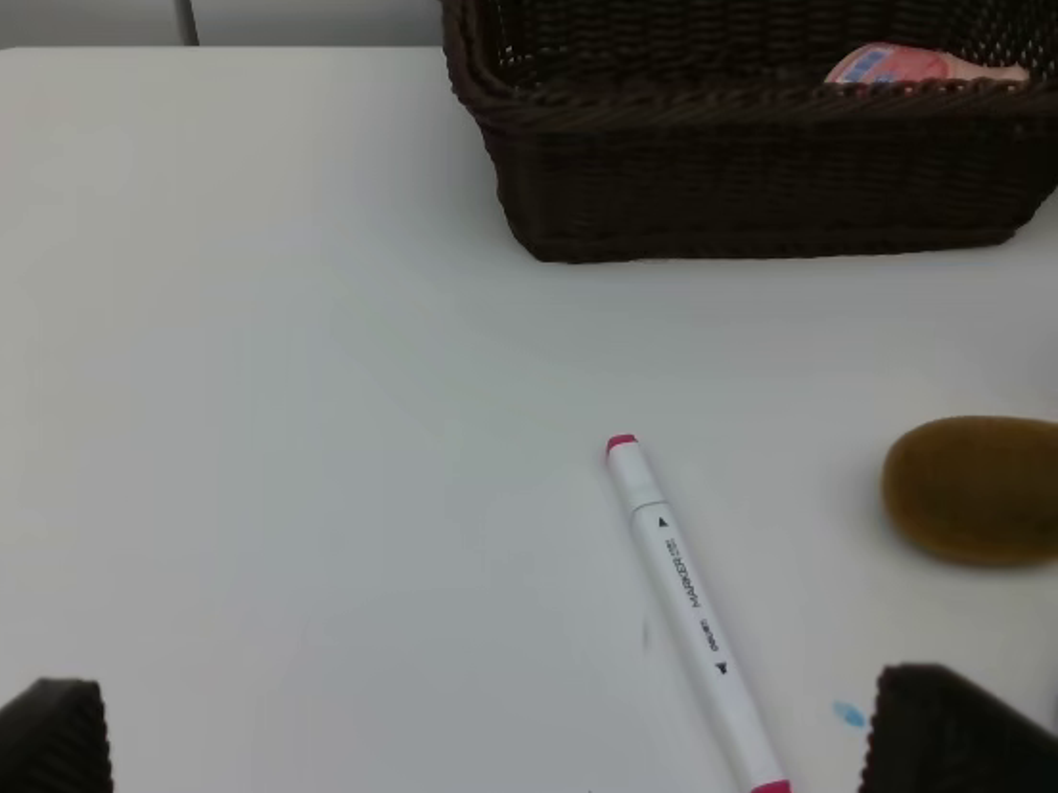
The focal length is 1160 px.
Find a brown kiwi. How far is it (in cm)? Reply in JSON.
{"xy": [970, 481], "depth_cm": 43.0}
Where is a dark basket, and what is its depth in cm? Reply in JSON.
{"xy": [650, 102], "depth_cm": 46.5}
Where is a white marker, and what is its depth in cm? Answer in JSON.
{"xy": [702, 640], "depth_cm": 40.0}
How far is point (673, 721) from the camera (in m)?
0.393
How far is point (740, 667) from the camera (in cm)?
40.6
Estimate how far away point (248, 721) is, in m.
0.395
